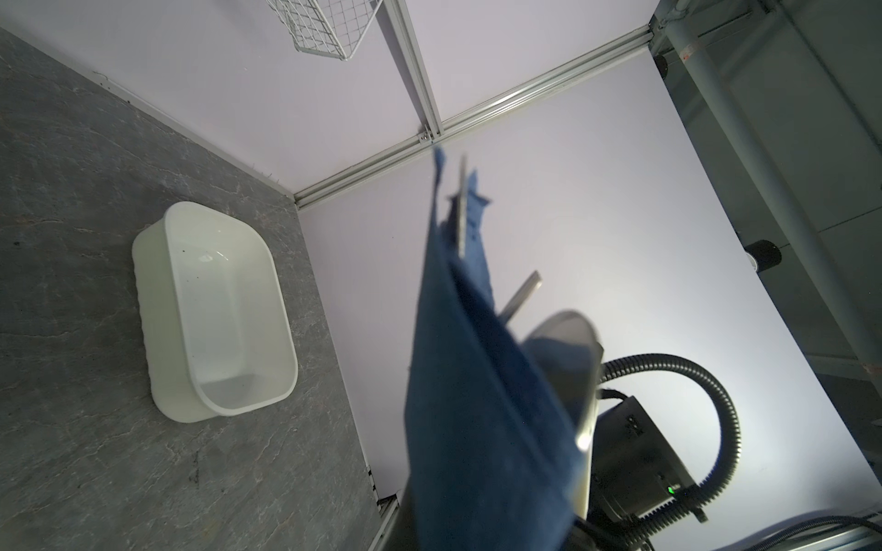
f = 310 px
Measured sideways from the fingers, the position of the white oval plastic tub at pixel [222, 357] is 0.30 meters left.
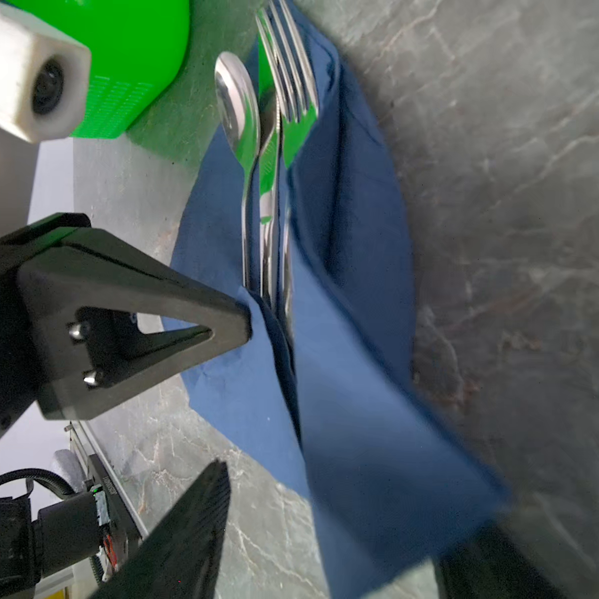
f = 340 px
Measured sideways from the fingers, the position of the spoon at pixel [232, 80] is 0.04 meters left.
